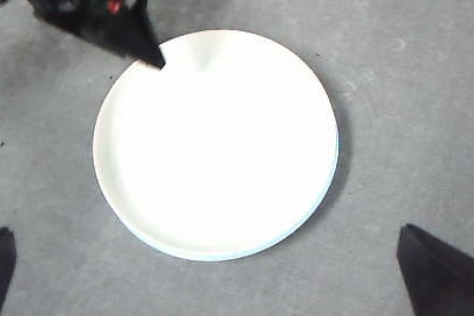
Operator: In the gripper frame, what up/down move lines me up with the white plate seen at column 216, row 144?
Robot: Shift 117 mm down.
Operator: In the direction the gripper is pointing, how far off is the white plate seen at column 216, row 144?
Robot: 316 mm along the approach axis.
